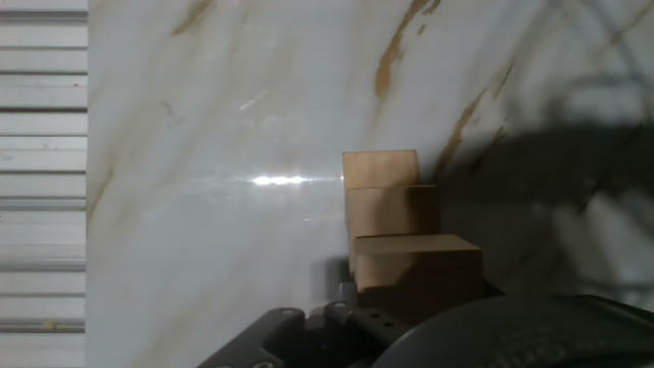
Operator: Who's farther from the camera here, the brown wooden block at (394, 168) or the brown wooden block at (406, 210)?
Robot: Given the brown wooden block at (394, 168) and the brown wooden block at (406, 210), the farther one from the lens is the brown wooden block at (394, 168).
